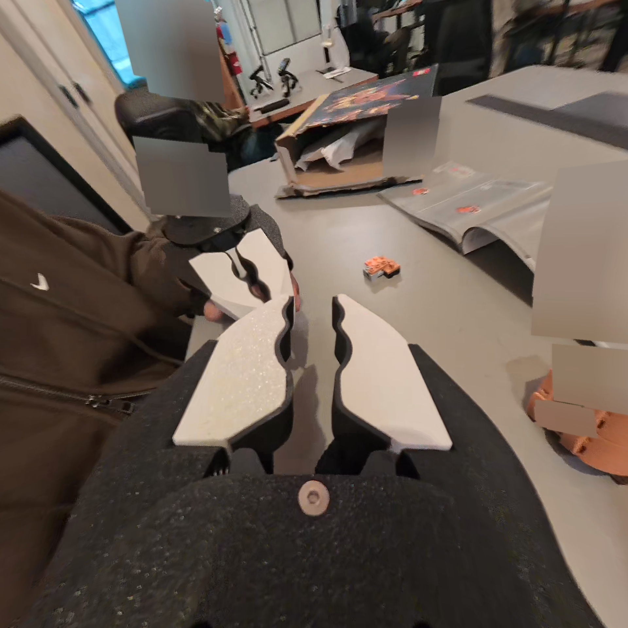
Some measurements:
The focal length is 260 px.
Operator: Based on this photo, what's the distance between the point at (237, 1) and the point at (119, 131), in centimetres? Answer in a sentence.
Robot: From the point at (237, 1) to the point at (119, 131) it is 314.2cm.
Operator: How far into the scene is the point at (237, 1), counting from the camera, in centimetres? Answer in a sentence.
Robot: The depth of the point at (237, 1) is 399.0cm.
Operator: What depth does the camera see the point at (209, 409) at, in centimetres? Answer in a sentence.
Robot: The estimated depth of the point at (209, 409) from the camera is 7.0cm.
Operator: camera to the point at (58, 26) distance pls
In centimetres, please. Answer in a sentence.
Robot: The estimated depth of the point at (58, 26) from the camera is 239.9cm.
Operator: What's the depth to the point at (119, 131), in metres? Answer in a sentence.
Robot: The distance from the camera to the point at (119, 131) is 2.839m.
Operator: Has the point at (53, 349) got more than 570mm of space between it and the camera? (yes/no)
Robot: no
